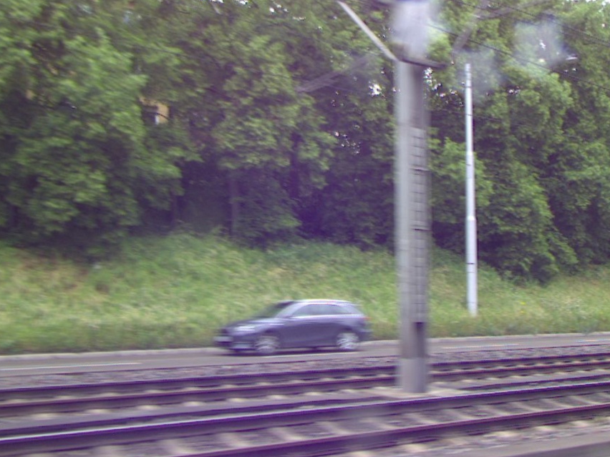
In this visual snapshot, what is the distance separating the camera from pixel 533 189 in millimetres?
36991

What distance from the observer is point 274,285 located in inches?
993

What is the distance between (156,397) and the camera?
941cm

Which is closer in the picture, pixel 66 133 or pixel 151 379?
pixel 151 379

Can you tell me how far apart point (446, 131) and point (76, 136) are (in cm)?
1881

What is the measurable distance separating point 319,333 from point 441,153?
546 inches

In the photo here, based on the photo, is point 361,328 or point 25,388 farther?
point 361,328

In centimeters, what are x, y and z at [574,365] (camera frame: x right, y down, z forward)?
(552, 269, 1425)

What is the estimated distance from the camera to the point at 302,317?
760 inches

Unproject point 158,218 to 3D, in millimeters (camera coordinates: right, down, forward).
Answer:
(-7265, -436, 35050)

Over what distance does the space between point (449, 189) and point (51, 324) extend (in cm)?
1775

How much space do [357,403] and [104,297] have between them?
14376mm

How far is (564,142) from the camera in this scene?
38.5m

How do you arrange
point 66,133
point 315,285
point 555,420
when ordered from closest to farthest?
1. point 555,420
2. point 66,133
3. point 315,285

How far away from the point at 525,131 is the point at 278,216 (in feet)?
45.3

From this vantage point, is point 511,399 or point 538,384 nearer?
point 511,399

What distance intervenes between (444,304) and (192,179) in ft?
64.4

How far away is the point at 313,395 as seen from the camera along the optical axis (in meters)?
9.64

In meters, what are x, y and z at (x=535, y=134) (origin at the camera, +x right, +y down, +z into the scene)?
(12.64, -4.96, 38.91)

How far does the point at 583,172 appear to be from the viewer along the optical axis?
1423 inches

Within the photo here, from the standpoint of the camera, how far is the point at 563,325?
29951mm

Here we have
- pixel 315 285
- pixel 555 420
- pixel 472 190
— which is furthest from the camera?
pixel 472 190

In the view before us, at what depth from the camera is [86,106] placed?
21264 mm
